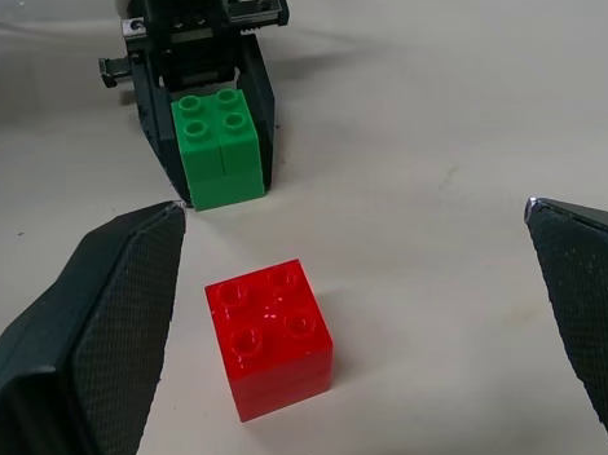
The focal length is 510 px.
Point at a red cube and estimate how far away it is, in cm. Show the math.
Pixel: (272, 335)
Edge pixels: (221, 355), (325, 323)
Size in the image = sqrt((325 - 221)^2 + (355 - 323)^2) = 109 px
True size: about 3.1 cm
Distance from the camera = focal length * true size / size in the image = 510 * 3.1 / 109 = 14.5 cm
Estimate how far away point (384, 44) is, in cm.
30.4
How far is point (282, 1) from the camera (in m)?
0.238
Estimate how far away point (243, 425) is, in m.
0.163
